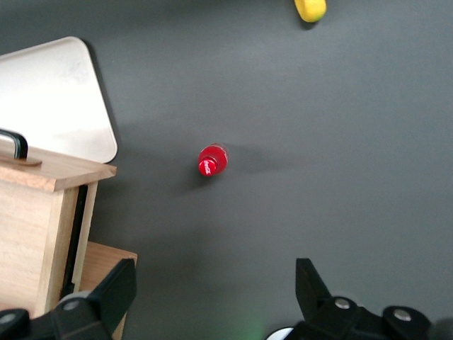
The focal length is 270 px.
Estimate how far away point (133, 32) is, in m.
0.570
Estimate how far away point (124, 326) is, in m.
0.677
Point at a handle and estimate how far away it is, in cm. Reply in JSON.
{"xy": [21, 145], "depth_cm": 32.8}
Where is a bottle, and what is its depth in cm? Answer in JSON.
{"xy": [213, 159], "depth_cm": 42.6}
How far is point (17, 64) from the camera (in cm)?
58.7
